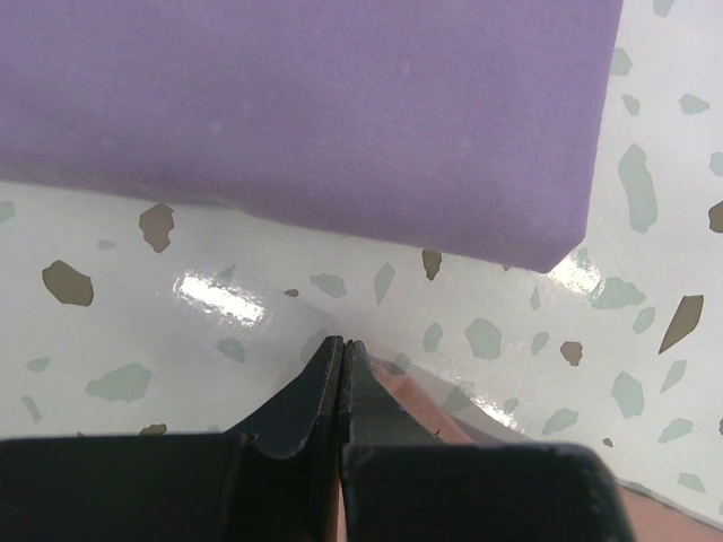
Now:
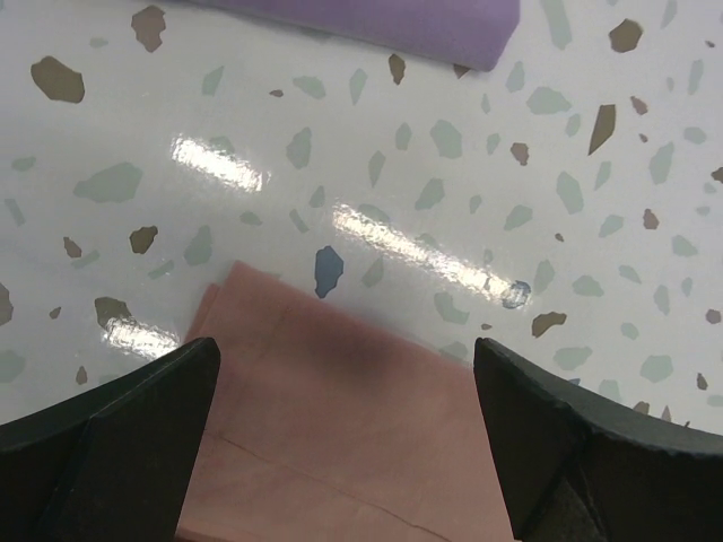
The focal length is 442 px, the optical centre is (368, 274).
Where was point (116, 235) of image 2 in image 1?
[127, 431]
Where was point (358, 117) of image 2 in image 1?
[382, 317]
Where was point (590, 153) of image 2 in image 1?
[661, 351]
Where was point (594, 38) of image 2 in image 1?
[688, 218]
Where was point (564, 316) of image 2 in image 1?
hidden
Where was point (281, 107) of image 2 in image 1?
[296, 307]
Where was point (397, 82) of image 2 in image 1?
[430, 278]
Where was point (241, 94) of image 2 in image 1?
[253, 294]
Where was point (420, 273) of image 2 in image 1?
hidden
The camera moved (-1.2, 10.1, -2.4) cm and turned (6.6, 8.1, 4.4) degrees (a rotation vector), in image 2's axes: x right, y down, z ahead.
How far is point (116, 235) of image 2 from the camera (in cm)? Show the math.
Match in image 1: (127, 431)
Lens distortion: small
Corrected for the turn = (127, 431) rotated by (-6.6, -8.1, -4.4) degrees = (39, 534)
Disparity in y = 534 − 235 = 299 px
Pixels from centre = 534 − 274 = 260 px
Depth = (focal length × move down − pixels from centre × move ahead) ÷ disparity = (442 × 10.1 − 260 × (-2.4)) ÷ 299 = (4464.2 − (-624)) ÷ 299 = 5088.2 ÷ 299 = 17.0 cm
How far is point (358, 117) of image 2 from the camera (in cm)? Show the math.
Match in image 1: (382, 317)
Lens distortion: small
Corrected for the turn = (382, 317) rotated by (-6.6, -8.1, -4.4) degrees = (324, 371)
Disparity in y = 371 − 117 = 254 px
Pixels from centre = 371 − 274 = 97 px
Depth = (focal length × move down − pixels from centre × move ahead) ÷ disparity = (442 × 10.1 − 97 × (-2.4)) ÷ 254 = (4464.2 − (-232.8)) ÷ 254 = 4697 ÷ 254 = 18.5 cm
